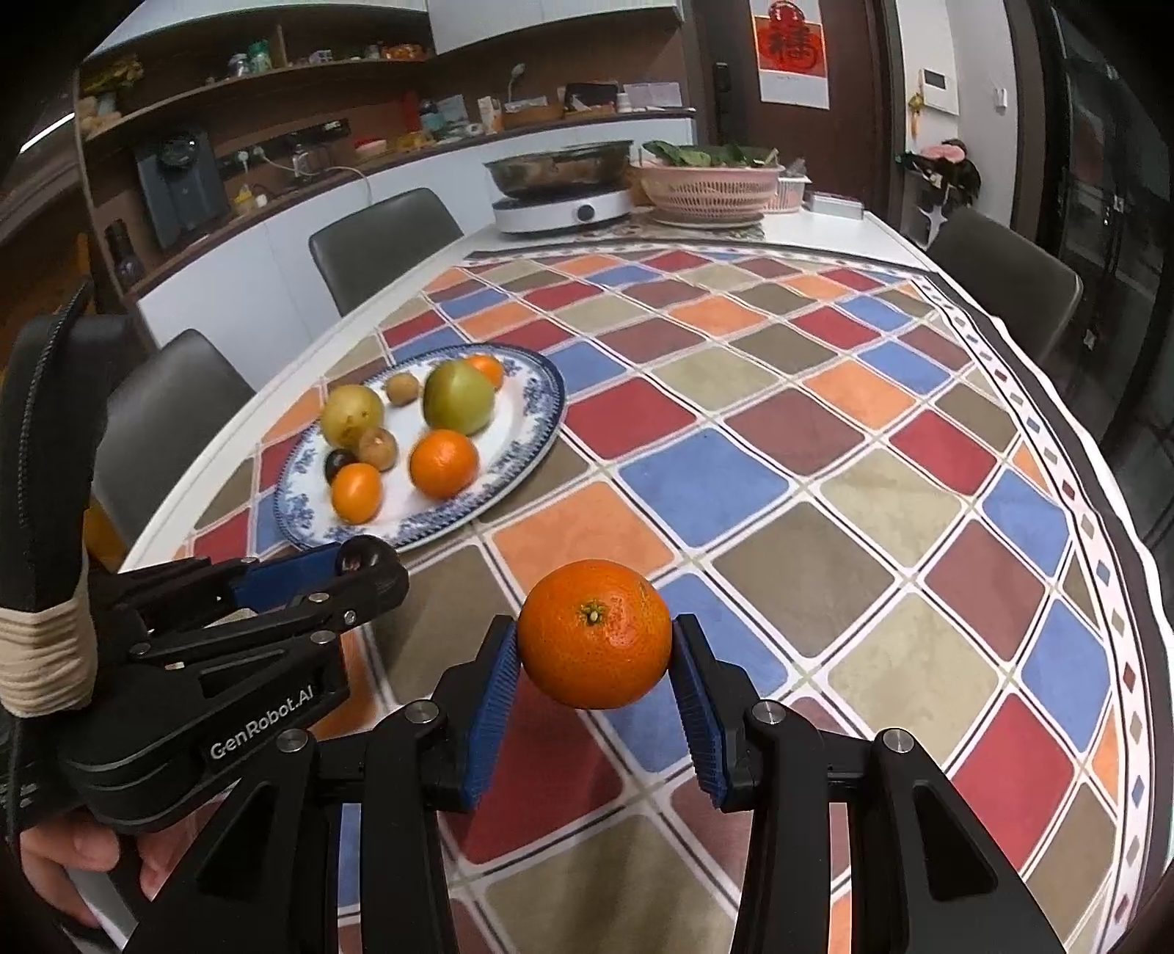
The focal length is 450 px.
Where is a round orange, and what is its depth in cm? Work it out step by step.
Position in the image: (593, 624)
Edge pixels: (517, 634), (671, 634)
Size in pixels = 671 - 517 = 154 px
Physical size ≈ 3.9 cm
Distance = focal length × physical size / size in pixels = 450 × 3.9 / 154 = 11.4 cm
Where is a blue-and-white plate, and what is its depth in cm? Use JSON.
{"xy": [519, 435], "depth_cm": 26.4}
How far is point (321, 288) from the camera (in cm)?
93.8
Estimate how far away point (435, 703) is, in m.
0.08
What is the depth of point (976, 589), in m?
0.16
